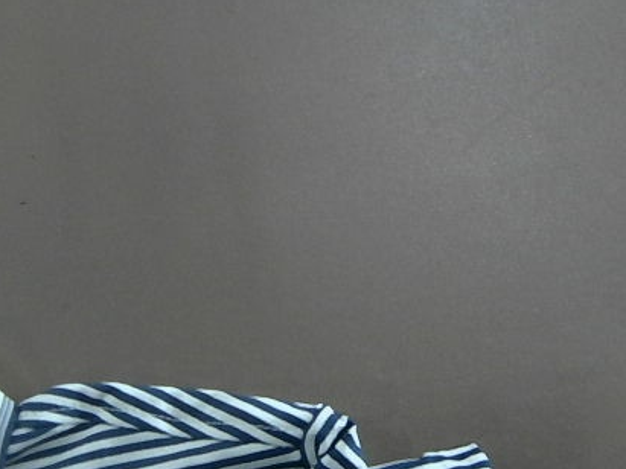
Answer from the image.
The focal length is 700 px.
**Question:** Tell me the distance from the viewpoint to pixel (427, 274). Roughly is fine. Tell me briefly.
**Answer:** Pixel (427, 274) sits about 0.26 meters away.

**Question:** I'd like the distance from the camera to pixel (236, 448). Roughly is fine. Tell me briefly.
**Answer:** Roughly 0.24 meters.

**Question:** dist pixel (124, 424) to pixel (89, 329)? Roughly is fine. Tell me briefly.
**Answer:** The distance is about 0.04 meters.

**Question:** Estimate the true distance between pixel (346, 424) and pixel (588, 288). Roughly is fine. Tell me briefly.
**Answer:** Around 0.10 meters.

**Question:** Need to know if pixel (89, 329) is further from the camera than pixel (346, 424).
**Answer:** Yes

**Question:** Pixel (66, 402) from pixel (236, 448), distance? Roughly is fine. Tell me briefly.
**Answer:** Roughly 0.07 meters.

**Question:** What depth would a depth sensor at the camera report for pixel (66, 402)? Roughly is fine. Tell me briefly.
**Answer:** Around 0.26 meters.

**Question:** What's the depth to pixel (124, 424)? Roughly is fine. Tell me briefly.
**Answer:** Roughly 0.26 meters from the viewpoint.

